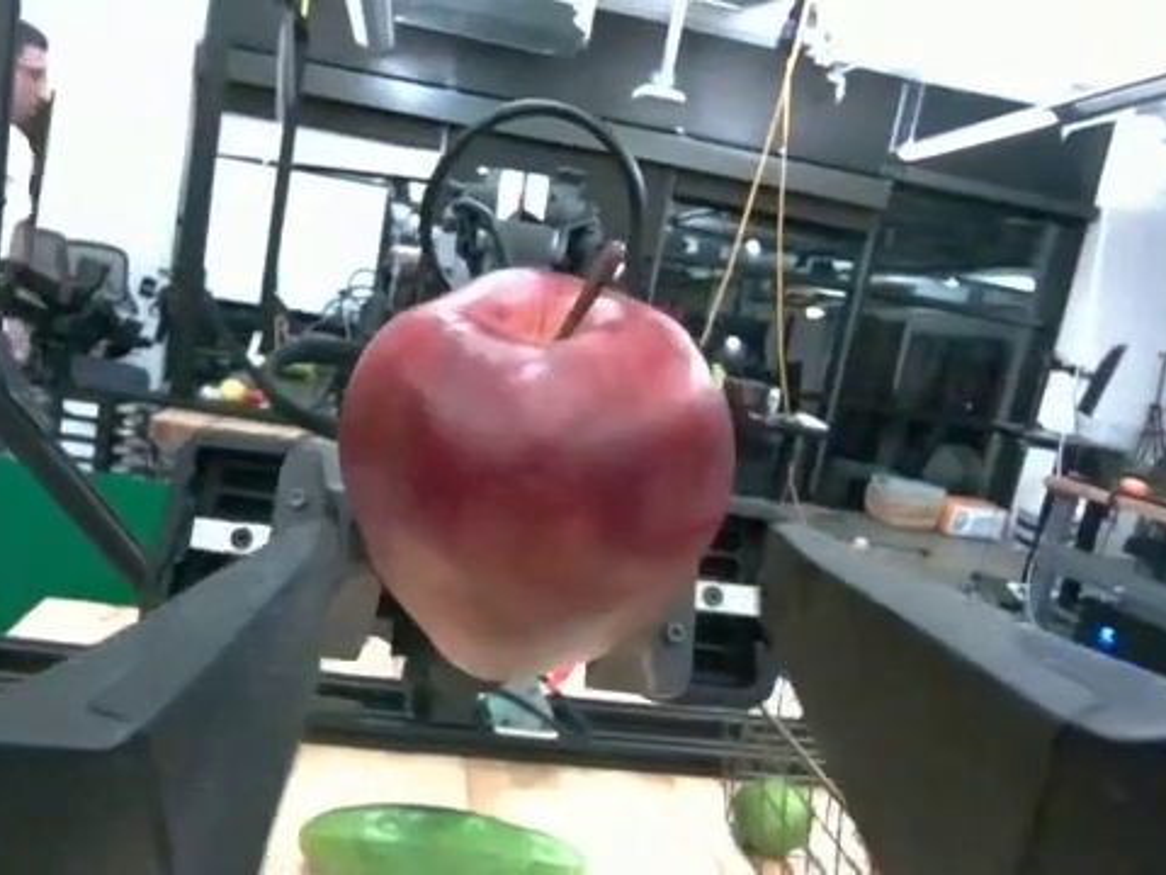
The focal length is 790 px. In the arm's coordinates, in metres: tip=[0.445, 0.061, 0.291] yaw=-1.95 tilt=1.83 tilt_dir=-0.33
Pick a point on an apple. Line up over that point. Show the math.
Apple: pixel (540, 467)
Spot straight below the gripper: (569, 565)
Offset right in the image ≈ -0.006 m
Offset up in the image ≈ 0.001 m
Image right, in the arm's axes = (cos(yaw), sin(yaw)) = (cos(-1.95), sin(-1.95)) = (-0.370, -0.929)
Image up, in the arm's axes = (-sin(yaw), cos(yaw)) = (0.929, -0.370)
Move = offset right × image right + offset up × image up = -0.006 × (-0.370, -0.929) + 0.001 × (0.929, -0.370) = (0.003, 0.005) m
Target = tip + move = (0.445, 0.061) + (0.003, 0.005) = (0.448, 0.066) m
Length of the move = √(0.003² + 0.005²) = 0.006 m
Already lined up (within 0.02 m)? 0.006 < 0.02, so yes
